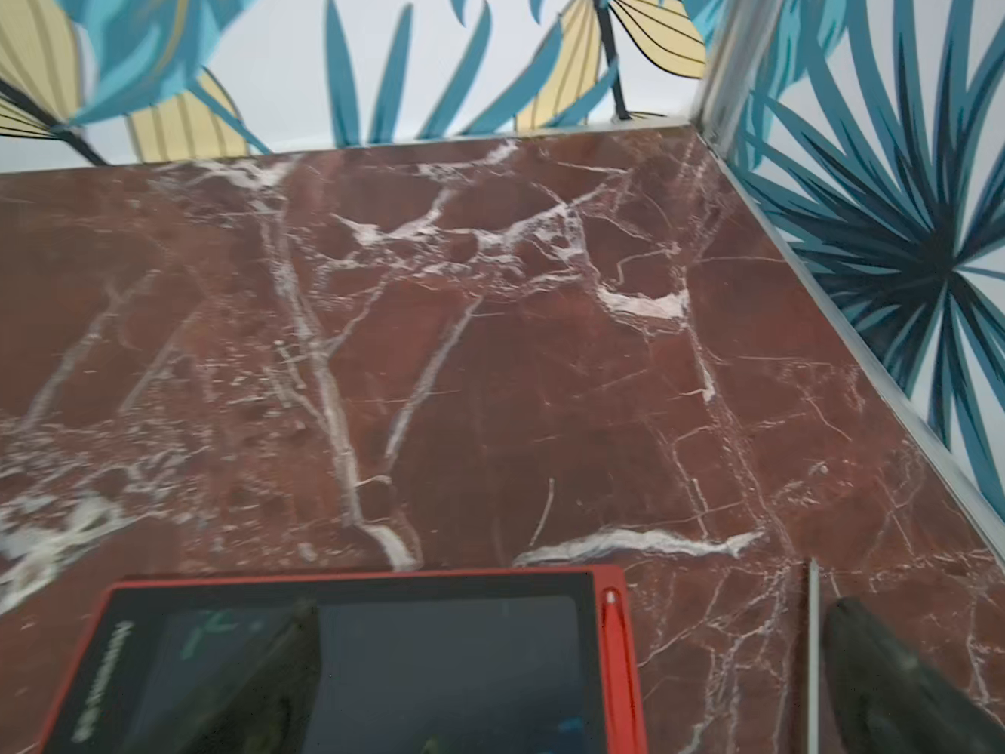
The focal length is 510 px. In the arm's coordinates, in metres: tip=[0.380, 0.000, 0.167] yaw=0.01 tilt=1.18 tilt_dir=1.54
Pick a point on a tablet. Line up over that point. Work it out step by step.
Tablet: at (474, 683)
Where the gripper would land: (531, 722)
Error right in the picture ~ -0.025 m
Error up in the picture ~ 0.011 m
Picture right, in the arm's axes = (cos(yaw), sin(yaw)) = (cos(0.01), sin(0.01)) = (1.000, 0.010)
Picture up, in the arm's axes = (-sin(yaw), cos(yaw)) = (-0.010, 1.000)
Move = error right * picture right + error up * picture up = -0.025 * (1.000, 0.010) + 0.011 * (-0.010, 1.000) = (-0.025, 0.011) m
New position = tip + move = (0.380, 0.000) + (-0.025, 0.011) = (0.355, 0.011) m
Distance to move = sqrt((-0.025)**2 + 0.011**2) = 0.027 m
Lined up before the move (within 0.02 m)? 0.027 >= 0.02, so no
